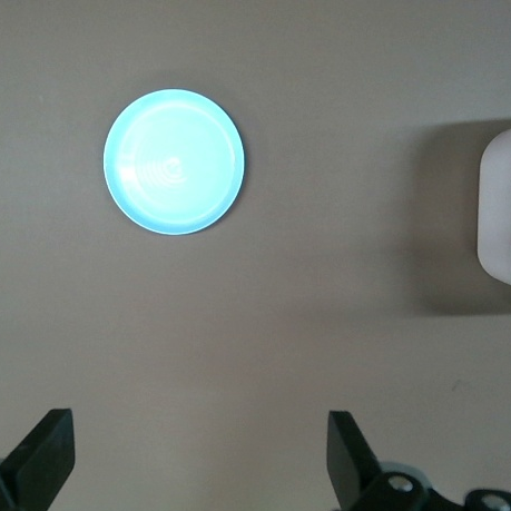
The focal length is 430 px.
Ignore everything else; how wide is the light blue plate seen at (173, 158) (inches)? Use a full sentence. The real width of the light blue plate seen at (173, 158) is roughly 7.3 in.
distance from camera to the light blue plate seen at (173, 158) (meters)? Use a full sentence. The range from the camera to the light blue plate seen at (173, 158) is 0.576 m.
